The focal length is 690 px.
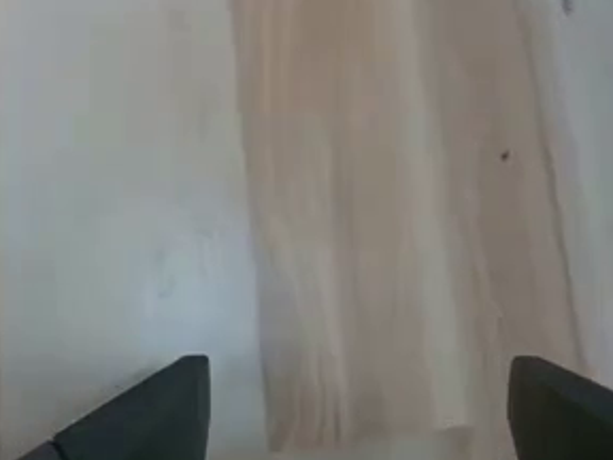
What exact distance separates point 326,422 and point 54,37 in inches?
3.29

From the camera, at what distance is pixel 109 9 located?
127mm

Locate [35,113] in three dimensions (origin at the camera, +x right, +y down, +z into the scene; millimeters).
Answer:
(-46, -19, 116)

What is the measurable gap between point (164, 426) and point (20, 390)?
38mm

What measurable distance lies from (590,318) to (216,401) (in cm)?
9.2

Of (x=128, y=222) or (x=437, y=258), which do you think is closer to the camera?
(x=128, y=222)

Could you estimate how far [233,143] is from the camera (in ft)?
0.429

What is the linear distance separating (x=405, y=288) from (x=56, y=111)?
0.074 m

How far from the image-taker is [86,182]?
0.383ft

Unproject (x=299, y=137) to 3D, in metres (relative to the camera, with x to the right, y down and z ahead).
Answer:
(-0.002, -0.018, 0.138)

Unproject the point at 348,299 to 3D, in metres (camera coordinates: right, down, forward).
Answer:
(0.008, 0.013, 0.133)

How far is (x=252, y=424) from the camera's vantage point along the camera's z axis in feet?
0.390

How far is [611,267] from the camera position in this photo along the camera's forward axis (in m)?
0.167

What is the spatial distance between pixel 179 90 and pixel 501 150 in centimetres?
7.5

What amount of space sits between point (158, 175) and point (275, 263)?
26 mm

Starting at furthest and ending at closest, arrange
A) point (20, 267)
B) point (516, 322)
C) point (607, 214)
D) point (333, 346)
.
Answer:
point (607, 214) > point (516, 322) > point (333, 346) > point (20, 267)

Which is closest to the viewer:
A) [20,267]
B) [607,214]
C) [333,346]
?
[20,267]

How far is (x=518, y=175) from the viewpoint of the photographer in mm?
161

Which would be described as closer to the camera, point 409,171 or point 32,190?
point 32,190

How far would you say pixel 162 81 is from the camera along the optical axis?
128 millimetres

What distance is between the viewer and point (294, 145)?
0.448 ft

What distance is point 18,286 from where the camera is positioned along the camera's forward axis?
0.108 meters

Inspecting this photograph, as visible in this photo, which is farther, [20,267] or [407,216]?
[407,216]
